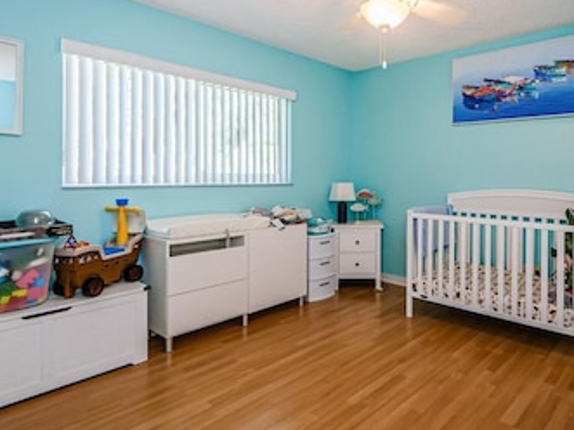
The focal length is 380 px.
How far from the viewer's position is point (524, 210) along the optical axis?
2949mm

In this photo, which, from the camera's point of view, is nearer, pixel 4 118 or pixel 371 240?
pixel 4 118

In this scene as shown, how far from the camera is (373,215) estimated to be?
14.0 feet

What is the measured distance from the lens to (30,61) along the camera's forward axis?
2590 millimetres

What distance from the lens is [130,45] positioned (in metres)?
2.90

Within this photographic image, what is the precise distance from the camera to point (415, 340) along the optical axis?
2635 mm

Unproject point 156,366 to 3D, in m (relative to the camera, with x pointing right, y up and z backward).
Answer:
(-0.73, -0.90, -2.64)

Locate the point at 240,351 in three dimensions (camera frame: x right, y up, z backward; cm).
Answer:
(-25, -88, -274)

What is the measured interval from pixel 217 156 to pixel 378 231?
167 centimetres

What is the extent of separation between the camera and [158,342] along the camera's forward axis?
118 inches

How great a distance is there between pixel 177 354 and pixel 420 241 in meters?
1.93

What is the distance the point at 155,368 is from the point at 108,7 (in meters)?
2.36

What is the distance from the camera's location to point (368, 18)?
1.89m

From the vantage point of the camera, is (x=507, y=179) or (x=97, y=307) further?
(x=507, y=179)

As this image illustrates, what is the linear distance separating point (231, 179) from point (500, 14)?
2.55 meters

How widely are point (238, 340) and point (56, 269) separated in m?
1.18

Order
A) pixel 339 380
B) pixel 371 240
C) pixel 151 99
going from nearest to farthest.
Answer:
pixel 339 380 → pixel 151 99 → pixel 371 240

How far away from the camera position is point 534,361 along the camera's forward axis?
7.19ft

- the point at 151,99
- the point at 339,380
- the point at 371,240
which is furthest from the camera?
the point at 371,240

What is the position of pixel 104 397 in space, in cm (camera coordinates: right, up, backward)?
(-88, -93, -233)

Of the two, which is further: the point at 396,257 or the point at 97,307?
the point at 396,257

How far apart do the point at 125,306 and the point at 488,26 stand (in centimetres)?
326

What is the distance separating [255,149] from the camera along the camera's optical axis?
12.0ft
